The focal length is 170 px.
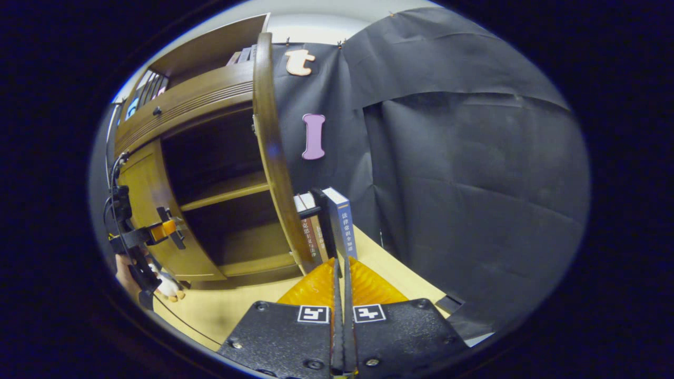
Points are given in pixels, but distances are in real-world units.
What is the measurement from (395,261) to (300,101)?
3.328 ft

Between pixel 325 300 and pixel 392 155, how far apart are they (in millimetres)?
832

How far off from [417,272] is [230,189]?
96.8cm

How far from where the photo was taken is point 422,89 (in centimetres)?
46.0

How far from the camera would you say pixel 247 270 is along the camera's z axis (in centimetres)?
47.0

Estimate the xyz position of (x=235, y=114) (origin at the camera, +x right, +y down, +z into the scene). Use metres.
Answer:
(-0.245, -0.214, 0.306)

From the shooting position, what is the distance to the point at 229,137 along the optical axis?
0.527 metres

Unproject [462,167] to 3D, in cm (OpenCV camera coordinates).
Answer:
(42.3, -9.9, 45.1)

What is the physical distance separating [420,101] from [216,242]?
111.6 cm

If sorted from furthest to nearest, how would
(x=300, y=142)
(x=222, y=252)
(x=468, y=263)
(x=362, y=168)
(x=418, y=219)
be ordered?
(x=362, y=168) > (x=300, y=142) > (x=418, y=219) > (x=222, y=252) > (x=468, y=263)

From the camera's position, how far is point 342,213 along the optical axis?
45.9 cm

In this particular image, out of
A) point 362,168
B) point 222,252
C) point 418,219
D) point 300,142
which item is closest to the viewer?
point 222,252

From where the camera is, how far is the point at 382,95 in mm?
655

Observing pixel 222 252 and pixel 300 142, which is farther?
pixel 300 142

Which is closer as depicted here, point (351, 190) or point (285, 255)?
point (285, 255)

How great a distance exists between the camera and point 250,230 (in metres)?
0.720

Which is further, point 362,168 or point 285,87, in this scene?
point 362,168

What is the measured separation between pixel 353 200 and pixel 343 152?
364 millimetres

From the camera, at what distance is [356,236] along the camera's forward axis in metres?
0.694

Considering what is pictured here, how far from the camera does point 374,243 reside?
618mm

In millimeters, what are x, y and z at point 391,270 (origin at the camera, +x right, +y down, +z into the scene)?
(171, 278, 467)

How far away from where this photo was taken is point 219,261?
0.498 m

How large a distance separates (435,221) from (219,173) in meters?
0.910
